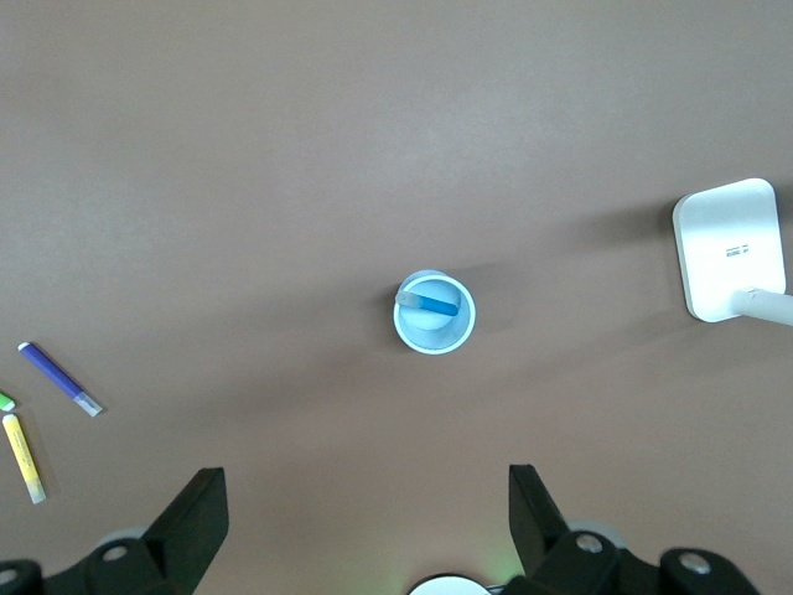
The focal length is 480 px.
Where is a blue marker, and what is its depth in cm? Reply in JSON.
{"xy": [29, 350], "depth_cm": 62.8}
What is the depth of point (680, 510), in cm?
68.5
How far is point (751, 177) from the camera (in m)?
0.594
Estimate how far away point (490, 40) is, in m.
0.564
